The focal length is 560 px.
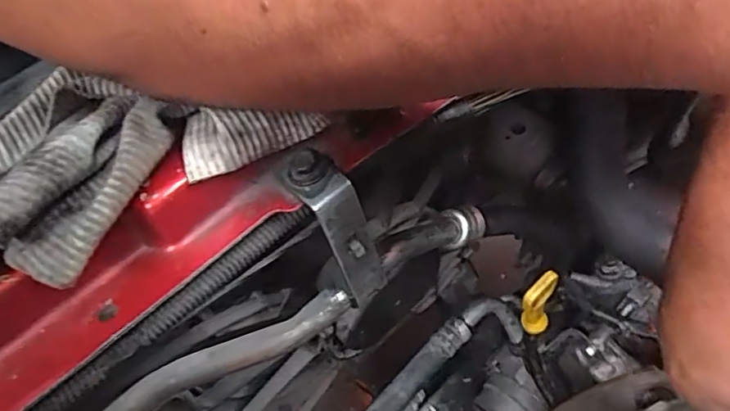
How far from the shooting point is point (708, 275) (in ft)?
0.879

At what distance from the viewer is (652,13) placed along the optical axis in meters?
0.124

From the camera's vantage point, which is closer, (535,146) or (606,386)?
(606,386)

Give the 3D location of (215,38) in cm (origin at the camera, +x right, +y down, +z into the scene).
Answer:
(-4.5, -5.1, 17.0)

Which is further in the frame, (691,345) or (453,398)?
(453,398)

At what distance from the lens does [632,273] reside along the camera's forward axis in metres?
0.561

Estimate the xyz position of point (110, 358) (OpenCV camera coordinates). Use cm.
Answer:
(-10.5, 6.3, 23.3)

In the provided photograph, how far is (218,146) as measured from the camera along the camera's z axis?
0.743 feet

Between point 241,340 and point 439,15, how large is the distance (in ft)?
0.641

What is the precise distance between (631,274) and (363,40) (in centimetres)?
49.6

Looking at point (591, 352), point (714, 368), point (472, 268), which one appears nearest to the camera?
point (714, 368)

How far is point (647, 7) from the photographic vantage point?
0.124 metres

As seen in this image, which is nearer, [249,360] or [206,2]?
[206,2]

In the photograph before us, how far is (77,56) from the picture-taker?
0.661ft

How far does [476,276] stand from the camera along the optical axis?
916mm

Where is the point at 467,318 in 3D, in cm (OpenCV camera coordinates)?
(11.3, 12.4, 61.9)

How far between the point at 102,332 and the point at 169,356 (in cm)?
9.5

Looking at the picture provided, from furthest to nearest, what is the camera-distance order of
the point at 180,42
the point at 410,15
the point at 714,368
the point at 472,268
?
the point at 472,268 → the point at 714,368 → the point at 180,42 → the point at 410,15

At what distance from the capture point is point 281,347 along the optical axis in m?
0.280

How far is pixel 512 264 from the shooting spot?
883 millimetres

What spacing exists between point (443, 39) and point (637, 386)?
392 mm

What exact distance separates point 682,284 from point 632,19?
0.660 feet
